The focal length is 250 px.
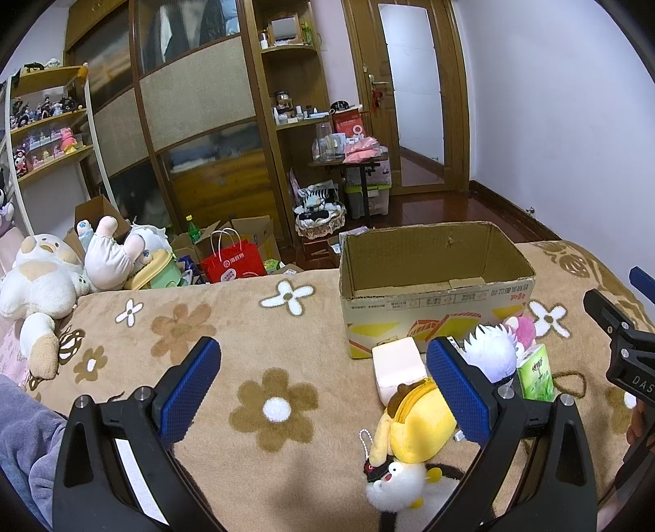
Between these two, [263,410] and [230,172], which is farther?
[230,172]

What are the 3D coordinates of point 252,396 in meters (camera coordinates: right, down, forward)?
(-0.092, 0.167, 0.288)

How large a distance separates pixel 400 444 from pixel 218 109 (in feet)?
4.60

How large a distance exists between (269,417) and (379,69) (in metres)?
2.02

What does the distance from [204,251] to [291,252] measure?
1.708 feet

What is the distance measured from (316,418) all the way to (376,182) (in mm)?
1451

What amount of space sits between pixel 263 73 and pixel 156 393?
1.32m

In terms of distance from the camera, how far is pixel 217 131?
3.559 ft

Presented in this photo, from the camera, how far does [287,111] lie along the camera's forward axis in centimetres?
117.3

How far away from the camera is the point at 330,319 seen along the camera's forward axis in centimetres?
38.1

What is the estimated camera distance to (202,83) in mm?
920

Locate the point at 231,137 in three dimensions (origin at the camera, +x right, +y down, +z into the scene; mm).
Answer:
(-513, -717, 1195)

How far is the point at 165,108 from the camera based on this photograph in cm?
95.9

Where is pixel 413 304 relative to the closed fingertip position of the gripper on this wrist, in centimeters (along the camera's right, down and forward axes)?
(9.3, 0.4, 11.9)

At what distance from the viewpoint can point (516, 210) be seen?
1.37 metres

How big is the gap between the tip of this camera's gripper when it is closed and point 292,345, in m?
0.24

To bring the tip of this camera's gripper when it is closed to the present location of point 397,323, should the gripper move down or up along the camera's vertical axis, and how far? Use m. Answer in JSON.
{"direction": "down", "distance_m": 0.028}

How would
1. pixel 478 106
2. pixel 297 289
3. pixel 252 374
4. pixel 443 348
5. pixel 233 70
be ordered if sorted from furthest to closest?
pixel 478 106 > pixel 233 70 > pixel 297 289 > pixel 252 374 > pixel 443 348

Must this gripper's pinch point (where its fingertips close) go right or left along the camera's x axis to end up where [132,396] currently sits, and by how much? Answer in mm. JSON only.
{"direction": "left", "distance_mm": 64}

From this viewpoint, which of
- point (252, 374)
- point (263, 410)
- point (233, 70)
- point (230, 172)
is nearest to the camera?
point (263, 410)

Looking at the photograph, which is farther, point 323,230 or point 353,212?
point 353,212

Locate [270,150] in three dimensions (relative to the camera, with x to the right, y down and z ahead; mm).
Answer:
(-271, -587, 1159)

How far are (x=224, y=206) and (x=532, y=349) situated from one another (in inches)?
59.86

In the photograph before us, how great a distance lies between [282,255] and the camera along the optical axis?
141.2 centimetres

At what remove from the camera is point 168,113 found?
979 mm

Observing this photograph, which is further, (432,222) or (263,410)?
(432,222)

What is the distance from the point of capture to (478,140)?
1.62 m
